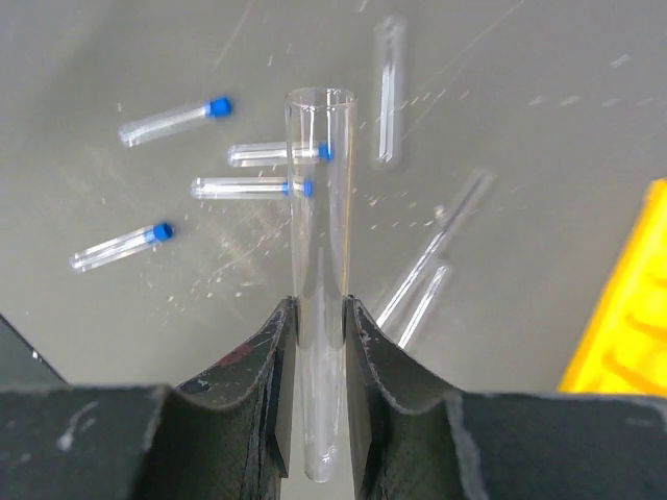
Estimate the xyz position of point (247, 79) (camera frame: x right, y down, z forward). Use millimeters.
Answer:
(-64, -130, 304)

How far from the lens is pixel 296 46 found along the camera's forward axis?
300 mm

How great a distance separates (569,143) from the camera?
0.959 ft

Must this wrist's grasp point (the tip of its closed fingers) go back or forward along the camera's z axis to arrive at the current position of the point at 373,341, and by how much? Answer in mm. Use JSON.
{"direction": "back", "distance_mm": 46}

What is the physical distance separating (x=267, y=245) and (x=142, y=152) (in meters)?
0.121

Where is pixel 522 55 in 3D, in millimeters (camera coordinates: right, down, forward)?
(136, -142, 290)

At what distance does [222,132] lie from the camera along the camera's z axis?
1.010ft

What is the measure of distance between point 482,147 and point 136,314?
295 millimetres

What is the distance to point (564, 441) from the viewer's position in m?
0.032

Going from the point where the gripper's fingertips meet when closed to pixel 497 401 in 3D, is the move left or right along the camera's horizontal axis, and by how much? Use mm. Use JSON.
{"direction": "right", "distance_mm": 17}

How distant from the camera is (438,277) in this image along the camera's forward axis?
305 mm

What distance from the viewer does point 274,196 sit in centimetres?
30.7

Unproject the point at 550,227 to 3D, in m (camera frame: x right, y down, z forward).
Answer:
(0.159, -0.019, 0.297)

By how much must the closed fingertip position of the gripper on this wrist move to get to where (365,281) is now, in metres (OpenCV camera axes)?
(0.028, 0.001, 0.160)

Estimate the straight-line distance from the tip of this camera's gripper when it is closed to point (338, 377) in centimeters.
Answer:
2.9

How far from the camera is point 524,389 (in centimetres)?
30.8

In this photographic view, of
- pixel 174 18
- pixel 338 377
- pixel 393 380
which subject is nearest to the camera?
pixel 393 380

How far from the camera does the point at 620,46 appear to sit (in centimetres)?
28.5

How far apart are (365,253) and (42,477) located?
282 millimetres

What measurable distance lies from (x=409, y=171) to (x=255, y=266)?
0.136m

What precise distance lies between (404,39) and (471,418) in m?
0.314

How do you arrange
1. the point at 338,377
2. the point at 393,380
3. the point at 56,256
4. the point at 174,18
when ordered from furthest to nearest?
the point at 56,256
the point at 174,18
the point at 338,377
the point at 393,380

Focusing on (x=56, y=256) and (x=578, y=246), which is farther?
(x=56, y=256)

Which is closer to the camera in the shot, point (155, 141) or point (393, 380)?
point (393, 380)

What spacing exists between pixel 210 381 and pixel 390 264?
0.784 feet

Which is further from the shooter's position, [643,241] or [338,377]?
[643,241]

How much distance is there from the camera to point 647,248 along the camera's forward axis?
0.281 m
